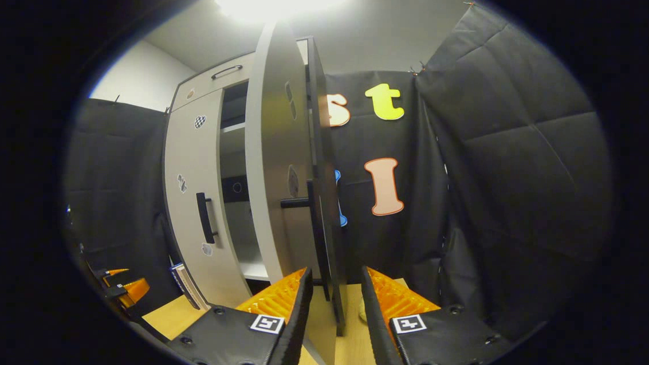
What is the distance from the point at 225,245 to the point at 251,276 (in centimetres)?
11.4

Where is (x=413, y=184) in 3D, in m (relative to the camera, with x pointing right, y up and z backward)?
(0.469, -0.010, -0.902)

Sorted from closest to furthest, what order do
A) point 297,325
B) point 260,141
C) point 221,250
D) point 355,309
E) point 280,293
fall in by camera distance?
point 297,325 < point 280,293 < point 260,141 < point 221,250 < point 355,309

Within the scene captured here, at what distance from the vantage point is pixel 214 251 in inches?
16.07

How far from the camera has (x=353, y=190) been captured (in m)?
0.930

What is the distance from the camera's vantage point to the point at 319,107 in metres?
0.407

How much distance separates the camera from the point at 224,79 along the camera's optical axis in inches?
16.28

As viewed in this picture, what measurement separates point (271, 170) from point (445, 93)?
0.883m

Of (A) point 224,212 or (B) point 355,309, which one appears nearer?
(A) point 224,212

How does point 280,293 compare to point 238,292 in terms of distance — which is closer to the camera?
point 280,293

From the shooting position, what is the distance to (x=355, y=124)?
37.55 inches

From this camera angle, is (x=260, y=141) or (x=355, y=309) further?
(x=355, y=309)

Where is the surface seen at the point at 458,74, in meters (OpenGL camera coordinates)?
(0.528, 0.518, -0.475)

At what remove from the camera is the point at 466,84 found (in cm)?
45.1

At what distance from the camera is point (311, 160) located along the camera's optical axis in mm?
372

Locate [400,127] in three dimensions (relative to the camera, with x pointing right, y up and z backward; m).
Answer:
(0.413, 0.349, -0.919)

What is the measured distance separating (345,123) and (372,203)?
50.5 centimetres

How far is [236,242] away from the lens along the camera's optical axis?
70.4 centimetres

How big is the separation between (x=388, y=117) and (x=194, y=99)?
0.928m

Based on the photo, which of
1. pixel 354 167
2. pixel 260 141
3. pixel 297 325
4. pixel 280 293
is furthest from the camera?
pixel 354 167

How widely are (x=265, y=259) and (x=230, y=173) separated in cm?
68.7

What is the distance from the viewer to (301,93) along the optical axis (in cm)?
31.2

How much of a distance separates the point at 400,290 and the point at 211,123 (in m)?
0.537
